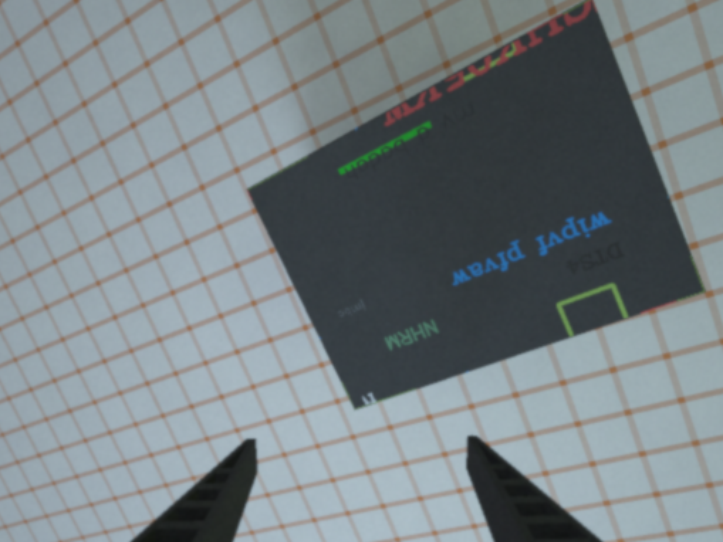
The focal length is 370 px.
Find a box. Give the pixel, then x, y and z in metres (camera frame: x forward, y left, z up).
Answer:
(480, 217), at (0.114, -0.037, 0.016)

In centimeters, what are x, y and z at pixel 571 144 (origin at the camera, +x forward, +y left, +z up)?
(10.6, -6.0, 3.6)

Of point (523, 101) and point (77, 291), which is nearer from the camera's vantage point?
point (523, 101)

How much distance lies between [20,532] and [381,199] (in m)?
0.432

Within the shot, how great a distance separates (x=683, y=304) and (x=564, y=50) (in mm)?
153

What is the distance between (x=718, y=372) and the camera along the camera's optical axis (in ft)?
0.611

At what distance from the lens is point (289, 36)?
7.76 inches

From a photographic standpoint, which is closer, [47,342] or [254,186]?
[254,186]

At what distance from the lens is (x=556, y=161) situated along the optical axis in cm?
10.7

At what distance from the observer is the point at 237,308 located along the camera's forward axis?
0.233m

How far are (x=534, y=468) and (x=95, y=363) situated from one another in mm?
298

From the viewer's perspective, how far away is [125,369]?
0.852 feet

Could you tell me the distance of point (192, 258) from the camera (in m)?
0.233

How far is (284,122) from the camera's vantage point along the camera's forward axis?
0.206 meters

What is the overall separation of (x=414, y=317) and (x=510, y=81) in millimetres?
76

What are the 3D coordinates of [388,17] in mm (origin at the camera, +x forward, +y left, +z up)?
(186, -13, 127)

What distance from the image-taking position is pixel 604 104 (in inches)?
4.03

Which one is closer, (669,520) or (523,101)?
(523,101)
